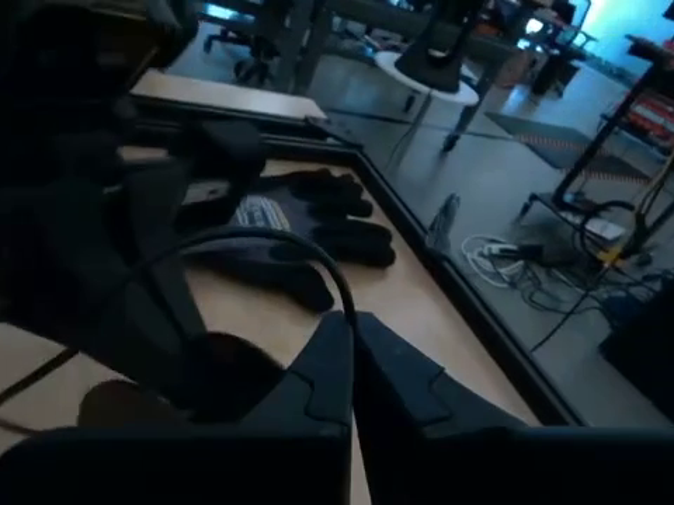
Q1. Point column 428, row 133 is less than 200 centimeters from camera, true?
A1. No.

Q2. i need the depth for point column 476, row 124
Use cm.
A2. Depth: 362 centimeters.

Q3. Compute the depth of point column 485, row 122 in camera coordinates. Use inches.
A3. Approximately 147 inches.

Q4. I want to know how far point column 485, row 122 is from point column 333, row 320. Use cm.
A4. Somewhere around 396 centimeters.

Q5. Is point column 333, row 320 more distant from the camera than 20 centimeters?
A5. No.

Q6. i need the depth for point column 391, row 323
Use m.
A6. It's 0.37 meters away.

